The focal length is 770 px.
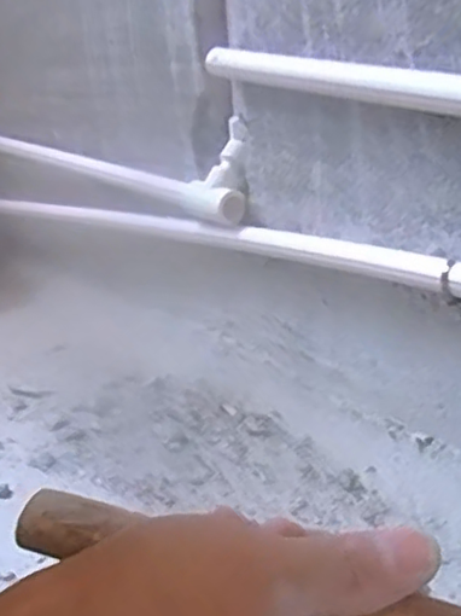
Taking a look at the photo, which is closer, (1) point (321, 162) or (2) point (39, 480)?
(1) point (321, 162)

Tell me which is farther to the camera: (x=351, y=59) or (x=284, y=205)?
(x=284, y=205)

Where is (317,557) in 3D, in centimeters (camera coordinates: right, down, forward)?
(2.7, 7.7, 23.3)

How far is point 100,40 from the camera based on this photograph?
30.59 inches

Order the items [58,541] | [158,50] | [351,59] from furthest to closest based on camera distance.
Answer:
[158,50]
[351,59]
[58,541]

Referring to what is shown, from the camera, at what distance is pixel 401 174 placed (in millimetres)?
509

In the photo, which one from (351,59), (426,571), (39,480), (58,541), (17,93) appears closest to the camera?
(426,571)

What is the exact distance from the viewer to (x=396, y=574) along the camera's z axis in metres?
0.242

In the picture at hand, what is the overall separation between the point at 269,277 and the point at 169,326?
0.208m

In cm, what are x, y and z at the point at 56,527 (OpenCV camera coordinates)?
(-6.6, 8.3, 28.2)

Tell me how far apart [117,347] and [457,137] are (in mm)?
481

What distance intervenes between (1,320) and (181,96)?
1.446 feet

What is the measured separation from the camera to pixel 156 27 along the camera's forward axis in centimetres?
69.3

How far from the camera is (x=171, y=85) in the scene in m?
0.699

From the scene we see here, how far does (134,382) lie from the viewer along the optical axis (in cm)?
77.5

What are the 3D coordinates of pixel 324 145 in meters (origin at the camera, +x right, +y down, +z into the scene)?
(0.065, -0.112, 0.560)

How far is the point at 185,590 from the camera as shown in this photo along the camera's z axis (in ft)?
0.709

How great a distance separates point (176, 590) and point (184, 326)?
60.1 cm

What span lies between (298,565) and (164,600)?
0.042 metres

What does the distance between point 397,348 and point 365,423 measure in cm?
7.3

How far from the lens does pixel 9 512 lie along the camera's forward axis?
1.924 feet

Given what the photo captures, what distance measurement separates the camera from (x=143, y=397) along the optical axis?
73.9 centimetres

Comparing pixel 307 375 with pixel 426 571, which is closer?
pixel 426 571
